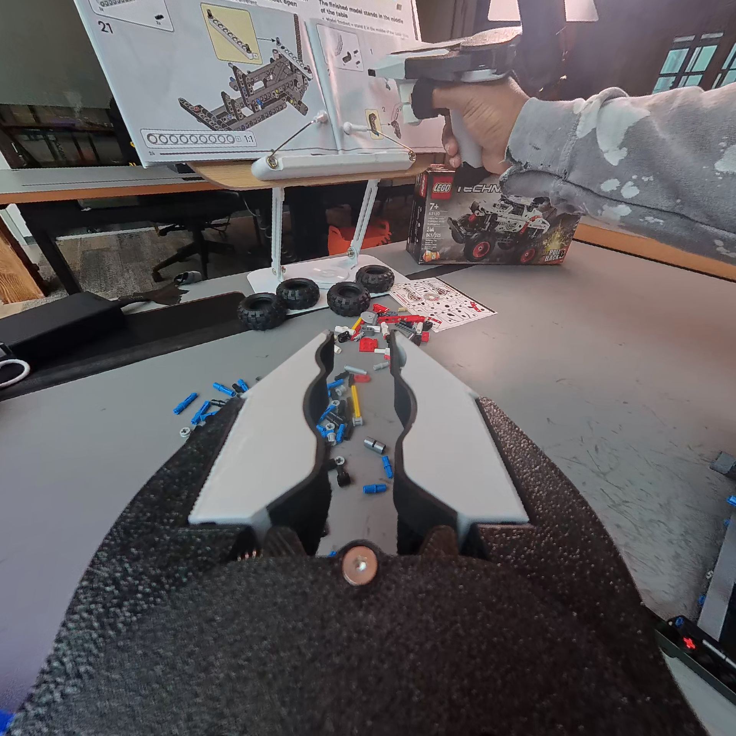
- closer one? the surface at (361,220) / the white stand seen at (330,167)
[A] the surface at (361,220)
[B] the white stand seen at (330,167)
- B
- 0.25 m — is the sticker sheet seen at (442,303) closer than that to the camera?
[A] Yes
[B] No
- B
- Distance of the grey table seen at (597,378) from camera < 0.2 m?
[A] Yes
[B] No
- B
